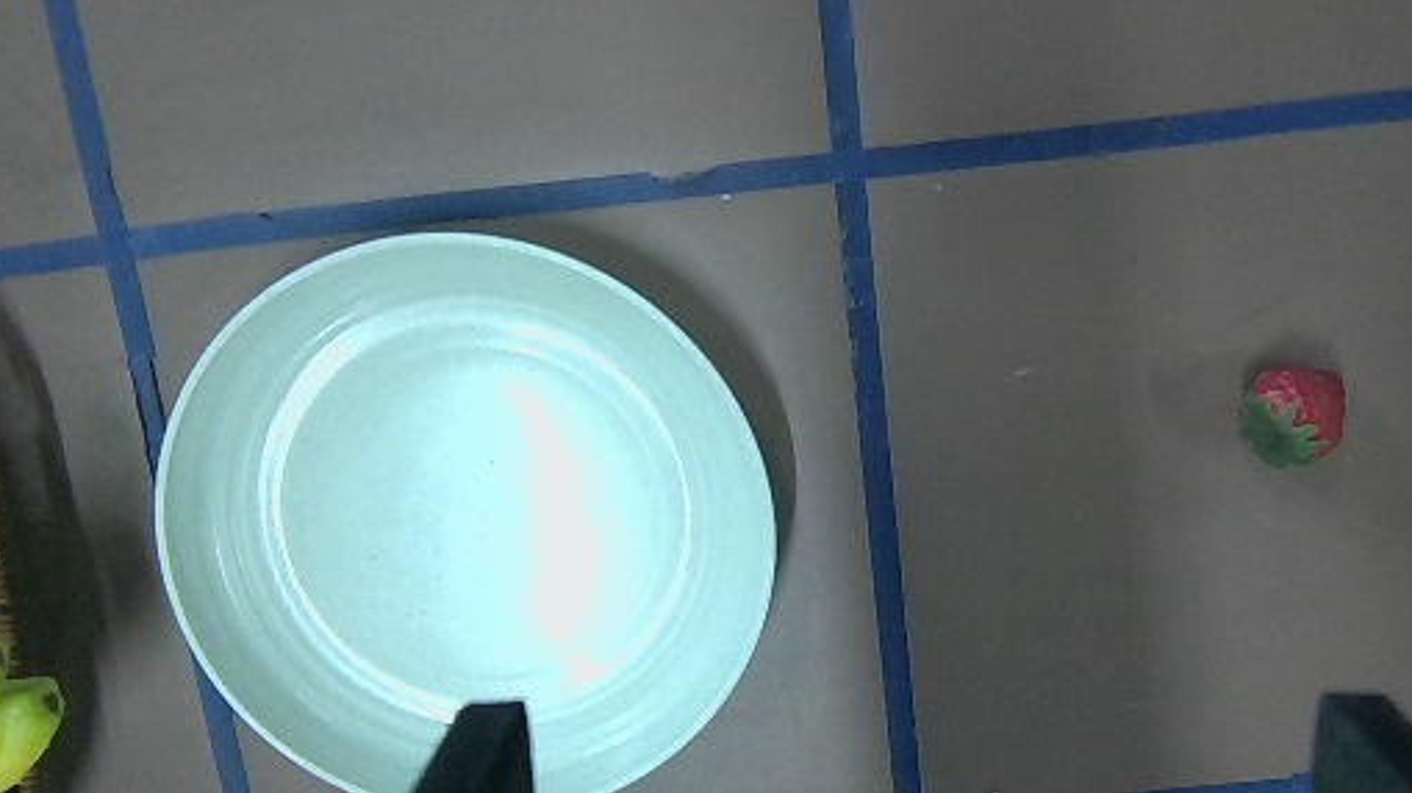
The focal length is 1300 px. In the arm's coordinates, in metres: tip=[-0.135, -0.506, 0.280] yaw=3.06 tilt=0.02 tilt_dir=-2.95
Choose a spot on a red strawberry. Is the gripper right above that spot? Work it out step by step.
Red strawberry: at (1294, 408)
Spot straight below the gripper: (864, 362)
Gap right in the image ~ 0.134 m
Gap up in the image ~ -0.013 m
Image right, in the arm's axes = (cos(yaw), sin(yaw)) = (cos(3.06), sin(3.06)) = (-0.997, 0.082)
Image up, in the arm's axes = (-sin(yaw), cos(yaw)) = (-0.082, -0.997)
Move = gap right * image right + gap up * image up = 0.134 * (-0.997, 0.082) + (-0.013) * (-0.082, -0.997) = (-0.133, 0.024) m
New position = tip + move = (-0.135, -0.506) + (-0.133, 0.024) = (-0.268, -0.482) m
Length of the move = sqrt((-0.133)**2 + 0.024**2) = 0.135 m
Lined up (within 0.02 m)? 0.135 >= 0.02, so no
